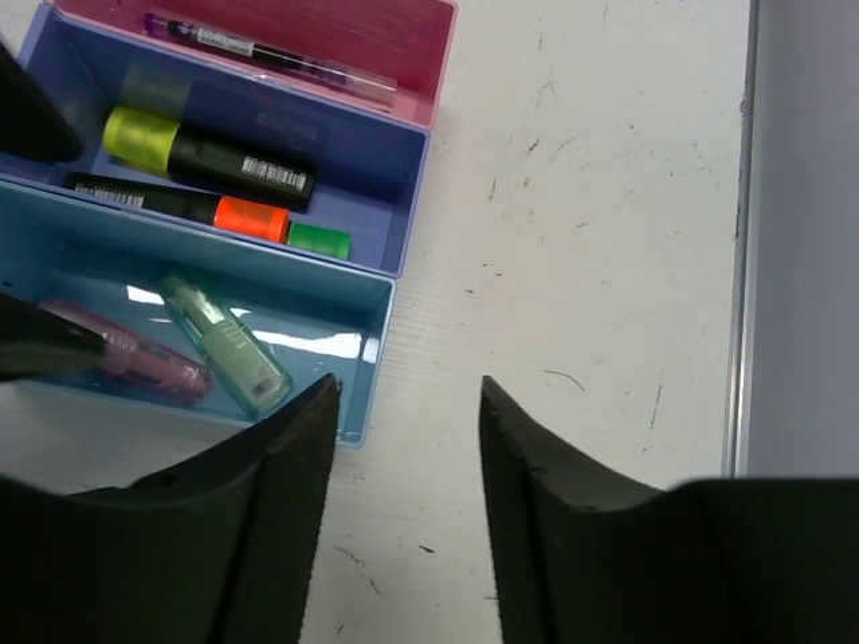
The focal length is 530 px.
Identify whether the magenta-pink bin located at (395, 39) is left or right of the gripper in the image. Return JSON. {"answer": "left"}
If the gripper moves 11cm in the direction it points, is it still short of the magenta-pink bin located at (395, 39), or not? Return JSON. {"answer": true}
